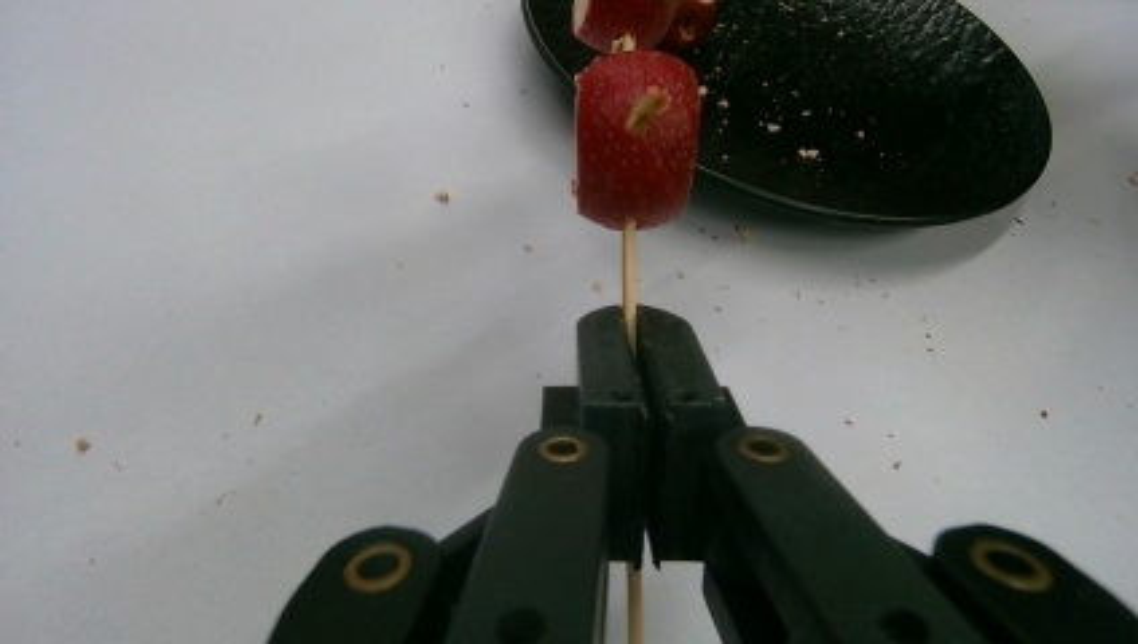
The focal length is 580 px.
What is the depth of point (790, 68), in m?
0.240
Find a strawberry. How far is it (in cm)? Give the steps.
Position in the image: (637, 87)
Edges: (635, 219), (640, 53)
Size in pixels = sqrt((640 - 635)^2 + (219 - 53)^2) = 166 px
True size: about 2.4 cm
Distance = focal length * true size / size in pixels = 580 * 2.4 / 166 = 8.4 cm
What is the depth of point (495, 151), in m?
0.197
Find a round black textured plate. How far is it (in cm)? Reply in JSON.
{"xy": [878, 127], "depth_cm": 22.2}
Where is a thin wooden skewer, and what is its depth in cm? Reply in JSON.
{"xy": [629, 224], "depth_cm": 9.1}
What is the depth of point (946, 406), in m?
0.165
